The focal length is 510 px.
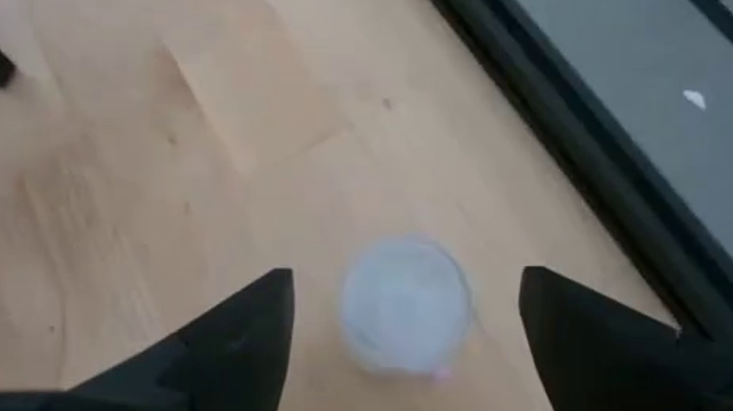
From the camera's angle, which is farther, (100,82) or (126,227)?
(100,82)

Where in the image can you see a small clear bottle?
(402, 304)

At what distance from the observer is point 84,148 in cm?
19.9

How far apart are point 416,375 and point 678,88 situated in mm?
1232

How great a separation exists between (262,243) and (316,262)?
0.021 metres

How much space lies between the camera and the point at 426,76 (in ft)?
0.716

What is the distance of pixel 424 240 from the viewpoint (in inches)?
7.60

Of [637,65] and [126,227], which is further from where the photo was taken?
[637,65]

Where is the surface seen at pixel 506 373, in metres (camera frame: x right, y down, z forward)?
(0.049, 0.059, 0.178)

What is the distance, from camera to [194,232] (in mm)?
190

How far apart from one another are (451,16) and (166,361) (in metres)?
0.201

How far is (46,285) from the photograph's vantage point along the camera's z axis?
0.590 ft

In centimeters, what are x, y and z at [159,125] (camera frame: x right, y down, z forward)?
(-8.4, -3.3, 20.4)

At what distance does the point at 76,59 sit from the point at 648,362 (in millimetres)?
233

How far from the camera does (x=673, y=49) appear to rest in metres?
1.182

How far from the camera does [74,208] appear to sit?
190mm

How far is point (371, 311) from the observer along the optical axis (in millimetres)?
182

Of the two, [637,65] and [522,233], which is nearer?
[522,233]
